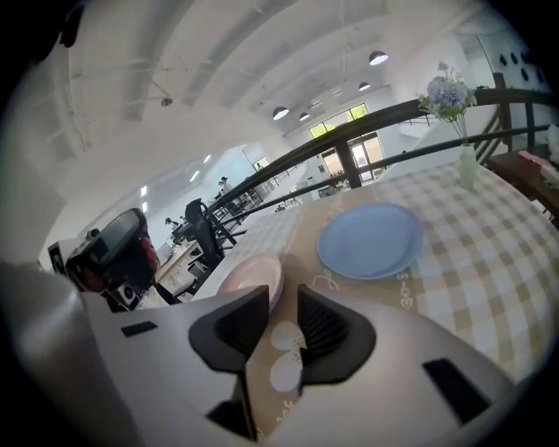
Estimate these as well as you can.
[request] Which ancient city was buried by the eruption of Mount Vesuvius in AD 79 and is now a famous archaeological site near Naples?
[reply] The city was Pompeii.
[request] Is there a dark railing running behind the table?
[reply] Yes, there is
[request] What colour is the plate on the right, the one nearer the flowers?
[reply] Blue
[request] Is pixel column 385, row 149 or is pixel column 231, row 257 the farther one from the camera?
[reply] pixel column 385, row 149
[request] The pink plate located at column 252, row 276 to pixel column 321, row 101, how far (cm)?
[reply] 703.4
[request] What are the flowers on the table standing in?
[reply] A pale green vase
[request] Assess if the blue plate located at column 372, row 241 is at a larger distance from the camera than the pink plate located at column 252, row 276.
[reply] No.
